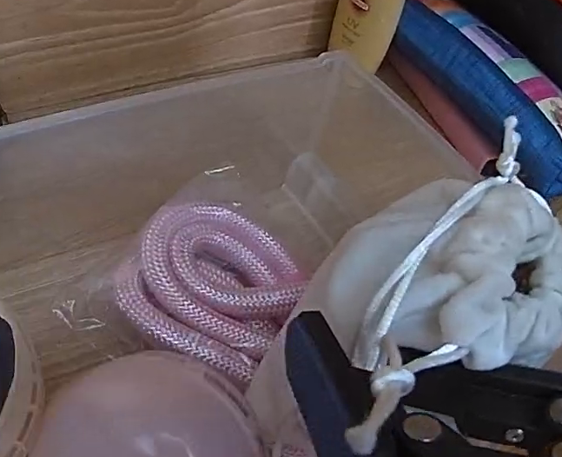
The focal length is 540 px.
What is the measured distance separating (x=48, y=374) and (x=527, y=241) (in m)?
0.16

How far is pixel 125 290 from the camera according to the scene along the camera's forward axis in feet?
0.59

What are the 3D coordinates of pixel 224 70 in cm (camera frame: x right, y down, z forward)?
(-3.5, -10.3, 33.8)

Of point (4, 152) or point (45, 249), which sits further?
point (45, 249)

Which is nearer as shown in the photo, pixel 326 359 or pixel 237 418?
pixel 326 359

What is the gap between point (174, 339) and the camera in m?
0.18

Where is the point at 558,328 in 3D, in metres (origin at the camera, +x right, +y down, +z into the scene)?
(0.072, 0.026, 0.121)

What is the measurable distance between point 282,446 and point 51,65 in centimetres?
22.5

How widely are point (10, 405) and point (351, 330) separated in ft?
0.28

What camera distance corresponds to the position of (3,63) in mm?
239

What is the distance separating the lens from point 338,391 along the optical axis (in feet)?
0.30

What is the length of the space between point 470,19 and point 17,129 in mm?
295

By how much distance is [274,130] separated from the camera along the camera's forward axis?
0.23 metres

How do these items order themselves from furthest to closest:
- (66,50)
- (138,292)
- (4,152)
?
(66,50) > (138,292) > (4,152)

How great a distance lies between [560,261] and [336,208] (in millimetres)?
141

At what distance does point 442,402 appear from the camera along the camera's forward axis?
11.9 cm

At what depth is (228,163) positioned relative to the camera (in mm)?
230

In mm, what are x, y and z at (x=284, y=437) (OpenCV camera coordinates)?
(3, 60, 147)

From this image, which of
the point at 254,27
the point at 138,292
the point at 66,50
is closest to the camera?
the point at 138,292

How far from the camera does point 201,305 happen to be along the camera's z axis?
0.19 metres

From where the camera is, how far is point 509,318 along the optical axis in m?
0.12

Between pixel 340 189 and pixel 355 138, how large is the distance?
0.094 feet
